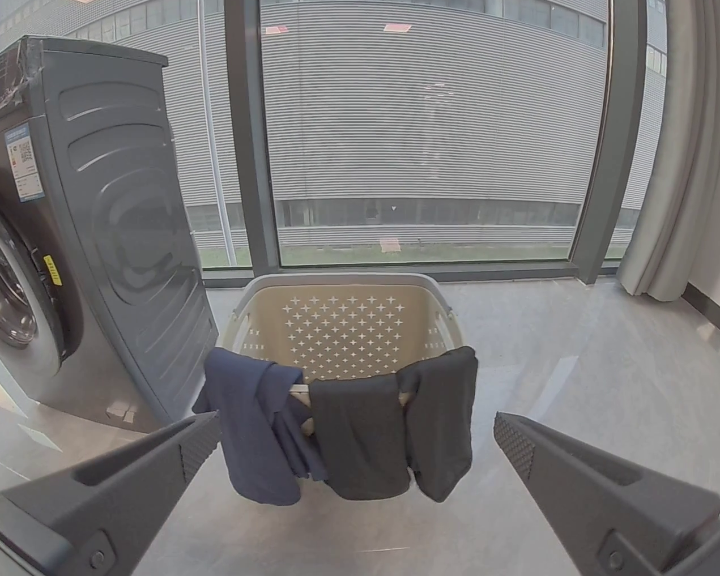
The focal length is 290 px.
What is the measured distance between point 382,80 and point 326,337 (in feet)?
2.897

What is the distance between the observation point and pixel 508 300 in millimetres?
1136

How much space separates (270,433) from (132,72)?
28.00 inches

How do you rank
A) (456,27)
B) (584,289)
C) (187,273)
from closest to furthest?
(187,273), (456,27), (584,289)

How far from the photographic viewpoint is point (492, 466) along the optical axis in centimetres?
57.7

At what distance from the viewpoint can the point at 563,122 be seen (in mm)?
985

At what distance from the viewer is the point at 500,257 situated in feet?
4.306

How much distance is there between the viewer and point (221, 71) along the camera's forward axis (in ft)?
2.602

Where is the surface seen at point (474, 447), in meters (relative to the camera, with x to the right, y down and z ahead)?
(0.267, 0.375, 0.623)

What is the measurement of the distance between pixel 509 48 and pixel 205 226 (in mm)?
1399

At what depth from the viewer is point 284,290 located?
1.957ft

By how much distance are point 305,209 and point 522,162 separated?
0.922m

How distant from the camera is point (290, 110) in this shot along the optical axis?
3.031 feet

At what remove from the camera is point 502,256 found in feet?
4.298

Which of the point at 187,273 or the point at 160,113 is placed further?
the point at 187,273

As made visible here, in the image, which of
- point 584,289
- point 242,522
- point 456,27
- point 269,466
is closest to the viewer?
point 269,466

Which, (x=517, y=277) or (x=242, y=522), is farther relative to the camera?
(x=517, y=277)

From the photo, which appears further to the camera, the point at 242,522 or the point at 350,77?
the point at 350,77

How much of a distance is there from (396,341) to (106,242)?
2.042 feet

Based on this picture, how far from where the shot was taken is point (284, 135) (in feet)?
3.177

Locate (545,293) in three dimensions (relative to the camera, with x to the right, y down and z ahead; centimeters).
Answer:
(81.2, 3.1, 117.5)

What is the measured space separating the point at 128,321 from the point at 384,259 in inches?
39.12

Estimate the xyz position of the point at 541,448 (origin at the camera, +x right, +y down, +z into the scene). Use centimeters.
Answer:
(5.6, 5.1, 7.8)
